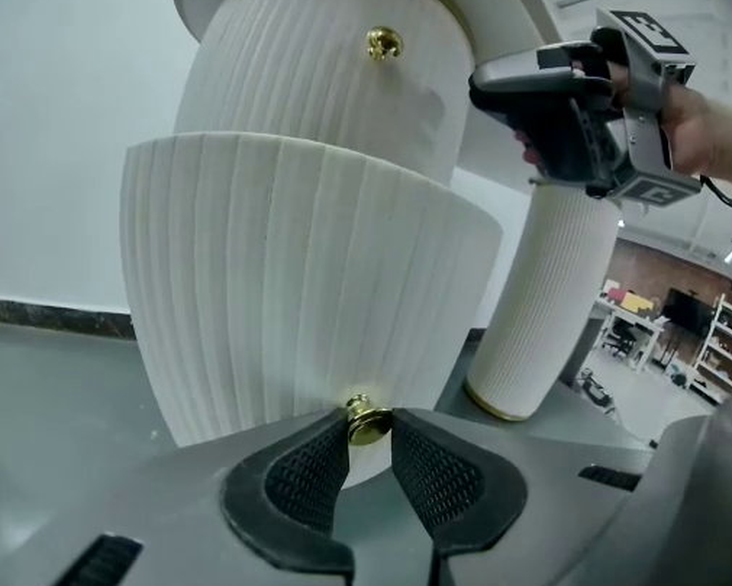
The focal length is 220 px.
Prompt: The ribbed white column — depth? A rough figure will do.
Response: 48 centimeters.

